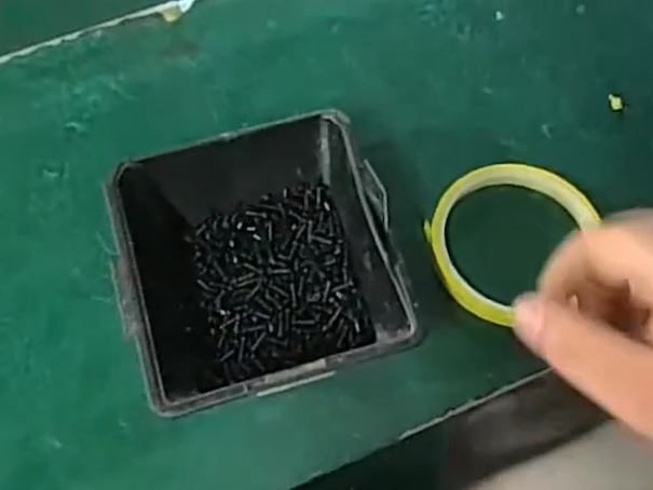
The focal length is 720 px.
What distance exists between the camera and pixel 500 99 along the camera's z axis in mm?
419

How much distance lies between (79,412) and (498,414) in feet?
1.111

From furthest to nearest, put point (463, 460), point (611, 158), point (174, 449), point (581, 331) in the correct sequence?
point (463, 460)
point (611, 158)
point (174, 449)
point (581, 331)

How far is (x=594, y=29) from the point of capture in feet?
1.436

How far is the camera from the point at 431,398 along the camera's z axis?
35.9cm

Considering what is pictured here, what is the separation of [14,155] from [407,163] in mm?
217

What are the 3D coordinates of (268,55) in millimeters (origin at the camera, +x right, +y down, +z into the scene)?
(-34, -111, 425)

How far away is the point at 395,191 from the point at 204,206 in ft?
0.343

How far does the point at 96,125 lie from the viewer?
0.412 metres

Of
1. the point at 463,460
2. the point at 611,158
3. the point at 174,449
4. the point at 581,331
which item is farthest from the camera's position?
the point at 463,460

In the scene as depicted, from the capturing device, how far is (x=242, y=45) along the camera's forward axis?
427 mm

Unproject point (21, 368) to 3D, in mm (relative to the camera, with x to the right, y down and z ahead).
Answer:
(-152, 62, 362)

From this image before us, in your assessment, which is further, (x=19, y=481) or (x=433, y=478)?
(x=433, y=478)

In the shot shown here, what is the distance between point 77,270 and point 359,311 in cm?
14.8

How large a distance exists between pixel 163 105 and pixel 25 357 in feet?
0.513

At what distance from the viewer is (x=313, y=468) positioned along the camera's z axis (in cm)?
35.0

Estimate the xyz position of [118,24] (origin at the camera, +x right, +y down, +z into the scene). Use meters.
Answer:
(-0.126, -0.133, 0.438)

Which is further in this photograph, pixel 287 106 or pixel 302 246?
pixel 287 106

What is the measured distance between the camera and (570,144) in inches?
16.08

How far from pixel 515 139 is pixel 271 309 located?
17.1 cm

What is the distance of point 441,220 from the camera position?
0.380m

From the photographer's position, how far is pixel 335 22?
43.2 cm

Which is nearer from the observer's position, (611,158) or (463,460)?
(611,158)
